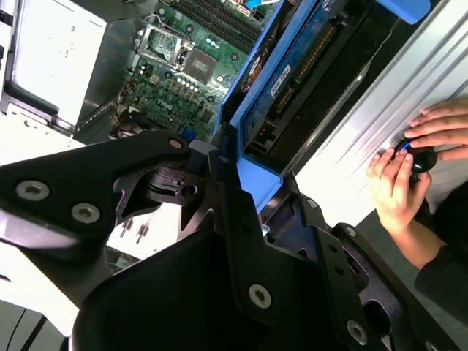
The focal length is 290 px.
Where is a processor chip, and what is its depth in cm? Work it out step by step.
Pixel: (200, 66)
Edges: (188, 59), (212, 73)
Apparent size = √((212 - 188)² + (73 - 59)²) = 28 px
Physical size ≈ 4.1 cm
Distance = focal length · physical size / apparent size = 290 · 4.1 / 28 = 42.5 cm
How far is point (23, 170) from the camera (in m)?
0.07
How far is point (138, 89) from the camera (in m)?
0.46
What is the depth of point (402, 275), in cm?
182.0
